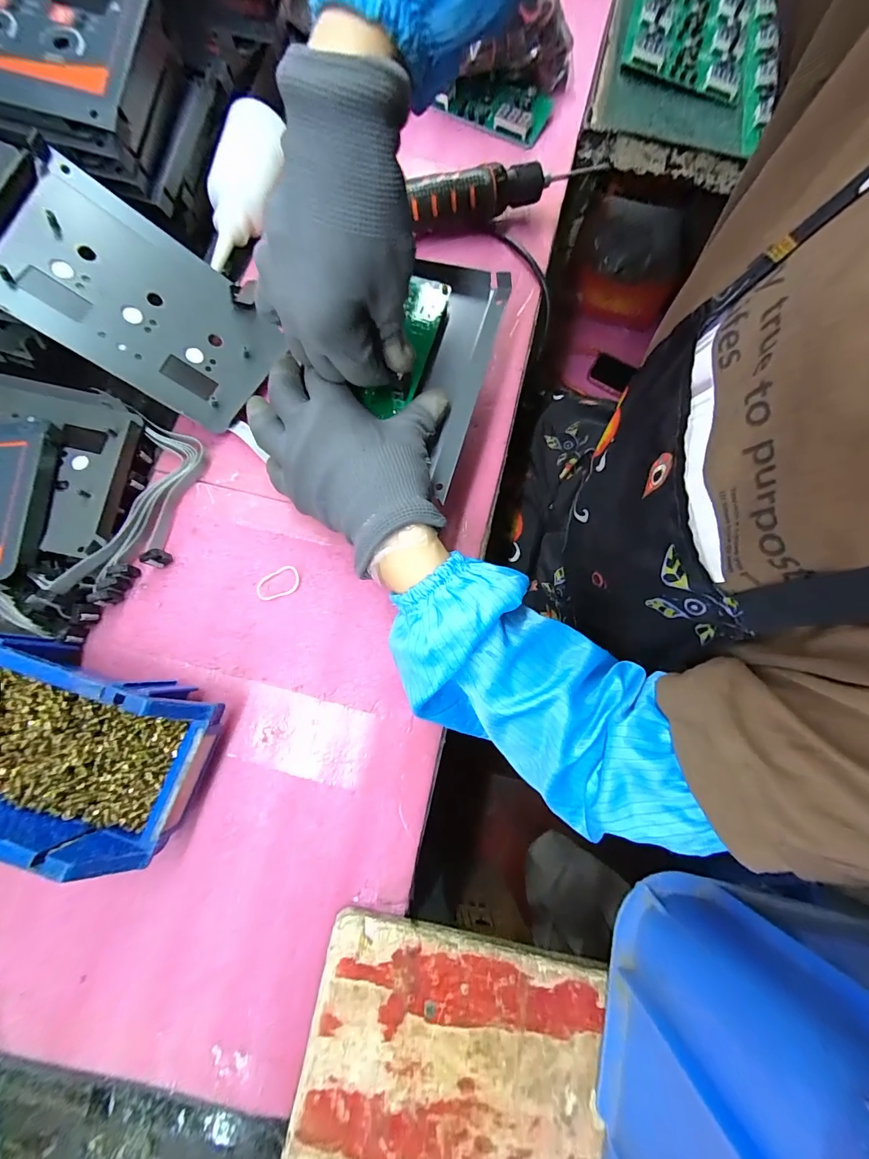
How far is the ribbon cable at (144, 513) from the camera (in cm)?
32.2
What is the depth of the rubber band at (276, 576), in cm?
32.6
